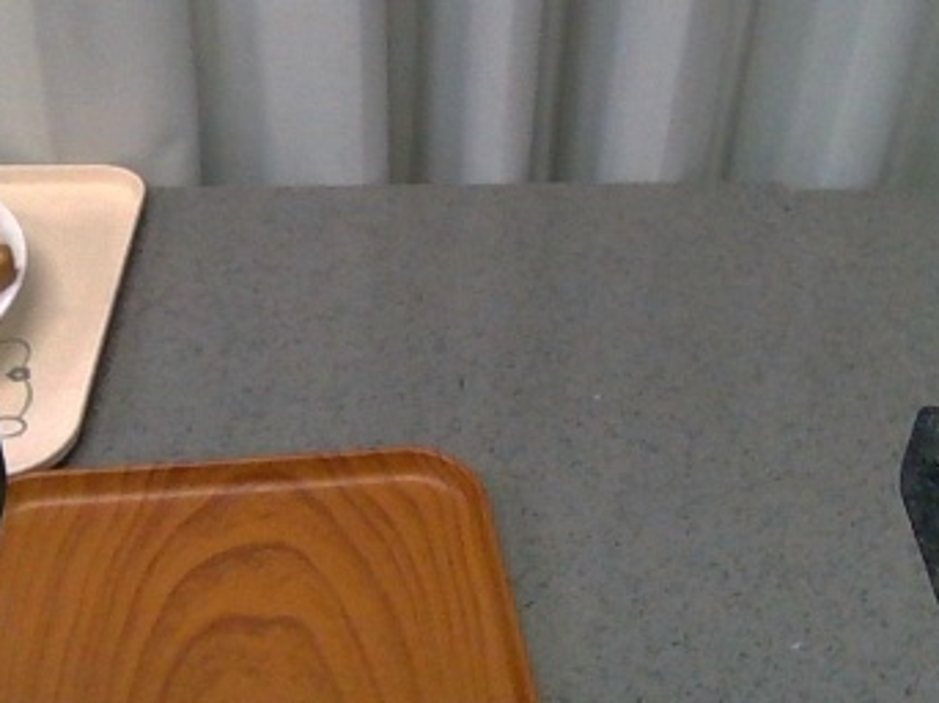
How far does the TCP still need to travel forward to reach the level of the orange tray near [251, 643]?

18.7 centimeters.

What left-right shift would put the TCP in line with the orange tray near [251, 643]?

Left 4.2 centimeters.

